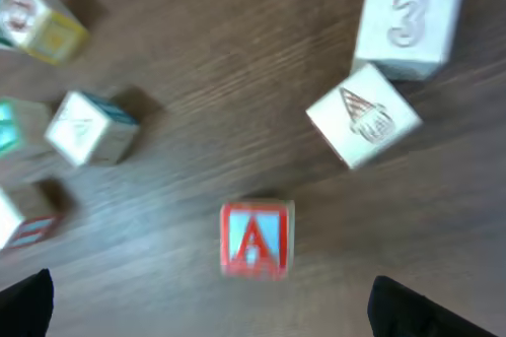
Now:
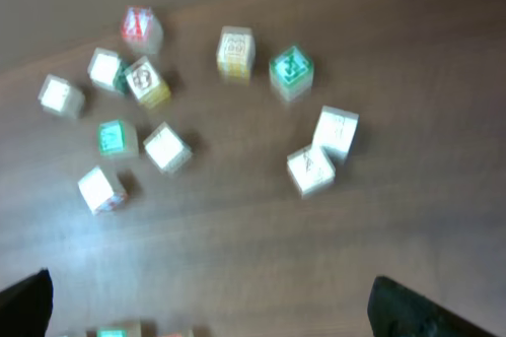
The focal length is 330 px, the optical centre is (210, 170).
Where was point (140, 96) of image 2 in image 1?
[23, 44]
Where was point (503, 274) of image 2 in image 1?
out of view
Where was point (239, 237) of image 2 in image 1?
hidden
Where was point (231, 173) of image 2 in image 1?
[209, 146]
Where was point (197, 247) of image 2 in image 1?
[177, 282]
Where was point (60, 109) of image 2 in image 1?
out of view
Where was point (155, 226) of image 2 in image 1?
[108, 256]
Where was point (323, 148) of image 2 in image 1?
[379, 67]
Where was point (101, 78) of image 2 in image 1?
out of view
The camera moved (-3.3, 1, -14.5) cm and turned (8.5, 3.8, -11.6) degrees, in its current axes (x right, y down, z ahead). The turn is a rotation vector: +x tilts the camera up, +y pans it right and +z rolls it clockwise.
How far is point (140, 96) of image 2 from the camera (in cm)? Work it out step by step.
Same point in image 1: (23, 44)
Lens distortion: small
With the camera's turn undone = (23, 44) rotated by (-8.5, -3.8, 11.6) degrees = (28, 58)
Parallax in x = 28 - 140 = -112 px
Pixels from centre = 28 - 210 = -182 px
Depth = (focal length * move right - pixels from centre * move ahead) / parallax = (330 * (-3.3) - (-182) * (-14.5)) / (-112) = (-1089 - 2639) / (-112) = -3728 / (-112) = 33.3 cm
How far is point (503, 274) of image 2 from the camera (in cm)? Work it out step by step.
Same point in image 1: out of view, so can't triangulate
Depth ≈ 25.7 cm
